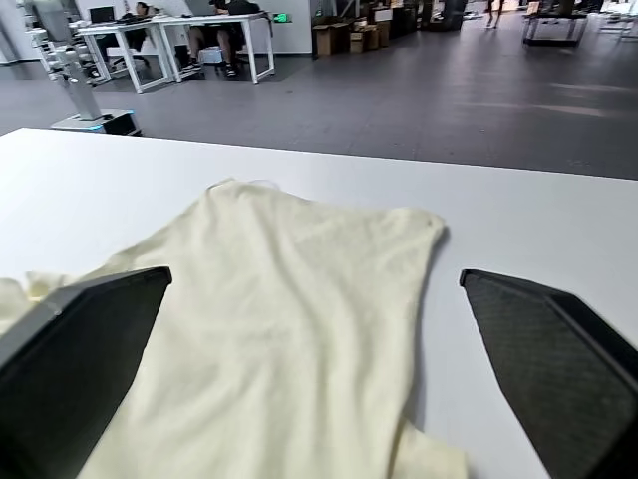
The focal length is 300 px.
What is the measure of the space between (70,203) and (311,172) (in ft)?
1.13

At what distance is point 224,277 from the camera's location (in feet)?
0.98

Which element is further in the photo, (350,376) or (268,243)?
(268,243)

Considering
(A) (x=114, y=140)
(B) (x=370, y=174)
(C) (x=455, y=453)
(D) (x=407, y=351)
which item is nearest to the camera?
(C) (x=455, y=453)

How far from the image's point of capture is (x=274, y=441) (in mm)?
187

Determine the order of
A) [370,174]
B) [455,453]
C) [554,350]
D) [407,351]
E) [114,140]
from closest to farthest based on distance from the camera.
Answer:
[554,350] → [455,453] → [407,351] → [370,174] → [114,140]

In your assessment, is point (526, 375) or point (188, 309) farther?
point (188, 309)

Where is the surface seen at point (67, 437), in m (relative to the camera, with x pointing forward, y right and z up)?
(0.056, -0.047, -0.034)

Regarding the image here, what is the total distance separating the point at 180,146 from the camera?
55.9cm

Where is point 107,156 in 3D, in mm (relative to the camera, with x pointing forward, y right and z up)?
(545, -380, 180)

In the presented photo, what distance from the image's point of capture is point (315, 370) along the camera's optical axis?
219mm

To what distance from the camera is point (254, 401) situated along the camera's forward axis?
20.5 cm

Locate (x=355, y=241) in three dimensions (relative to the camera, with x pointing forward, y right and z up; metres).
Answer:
(0.329, 0.040, 0.015)

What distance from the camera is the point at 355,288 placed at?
0.910ft

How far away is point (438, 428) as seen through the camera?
18.9cm

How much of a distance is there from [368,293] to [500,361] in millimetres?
194

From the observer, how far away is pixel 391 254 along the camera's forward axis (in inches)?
12.14

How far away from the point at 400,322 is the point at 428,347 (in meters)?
0.03

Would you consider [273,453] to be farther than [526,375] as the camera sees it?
Yes

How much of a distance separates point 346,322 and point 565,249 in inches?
9.51

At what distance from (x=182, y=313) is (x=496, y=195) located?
0.39 m

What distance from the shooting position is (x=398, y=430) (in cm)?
18.8

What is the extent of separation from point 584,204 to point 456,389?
0.31 m
